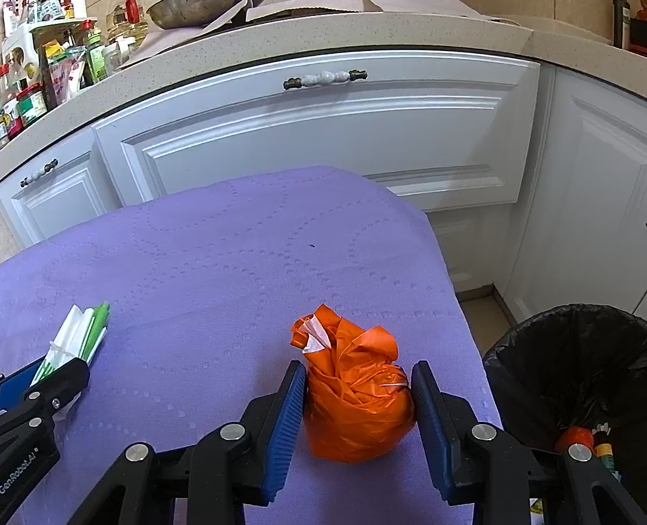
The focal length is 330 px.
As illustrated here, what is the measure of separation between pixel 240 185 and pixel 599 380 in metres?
0.43

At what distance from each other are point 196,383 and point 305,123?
0.43 metres

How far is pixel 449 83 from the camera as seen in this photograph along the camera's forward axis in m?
0.45

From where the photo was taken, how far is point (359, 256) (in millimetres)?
209

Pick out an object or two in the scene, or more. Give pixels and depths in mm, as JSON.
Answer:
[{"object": "balled orange plastic bag", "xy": [354, 404], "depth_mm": 97}]

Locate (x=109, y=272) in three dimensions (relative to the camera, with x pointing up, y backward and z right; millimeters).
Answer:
(-4, -245, -190)

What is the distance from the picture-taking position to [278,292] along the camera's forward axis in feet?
0.64

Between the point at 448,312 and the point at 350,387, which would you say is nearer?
the point at 350,387

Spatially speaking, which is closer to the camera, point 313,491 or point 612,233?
point 313,491

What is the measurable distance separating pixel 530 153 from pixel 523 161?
3.1cm

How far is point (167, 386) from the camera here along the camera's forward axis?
0.15m

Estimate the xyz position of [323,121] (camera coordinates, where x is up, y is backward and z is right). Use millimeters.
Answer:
(221, -481, -4)

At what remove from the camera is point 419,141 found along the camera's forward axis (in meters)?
0.52

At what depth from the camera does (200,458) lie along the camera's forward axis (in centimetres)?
6.4

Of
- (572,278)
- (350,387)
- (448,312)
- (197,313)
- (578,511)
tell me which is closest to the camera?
(578,511)

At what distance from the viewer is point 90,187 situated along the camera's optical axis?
521 mm

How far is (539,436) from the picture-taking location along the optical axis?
0.23 metres

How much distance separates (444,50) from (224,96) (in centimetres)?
36.0
